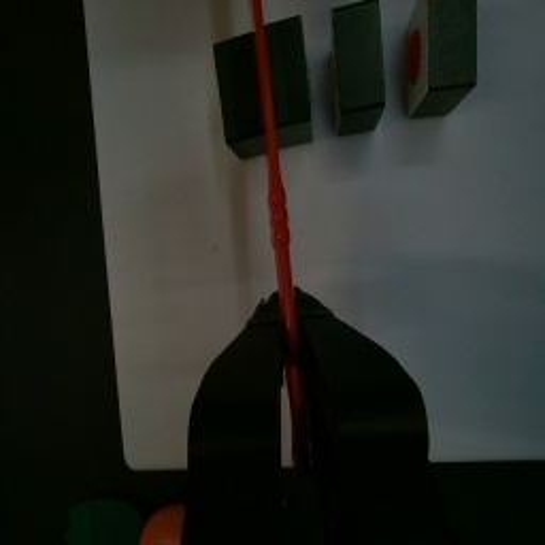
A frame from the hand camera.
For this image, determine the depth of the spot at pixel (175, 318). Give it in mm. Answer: 204 mm from the camera.
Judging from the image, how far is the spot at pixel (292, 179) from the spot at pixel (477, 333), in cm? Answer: ~12.3 cm
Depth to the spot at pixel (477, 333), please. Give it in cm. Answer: Around 18.6 cm.
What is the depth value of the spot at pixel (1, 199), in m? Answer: Its depth is about 0.211 m.
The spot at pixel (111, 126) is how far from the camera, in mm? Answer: Roughly 198 mm.
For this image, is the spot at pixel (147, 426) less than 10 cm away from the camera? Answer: nope
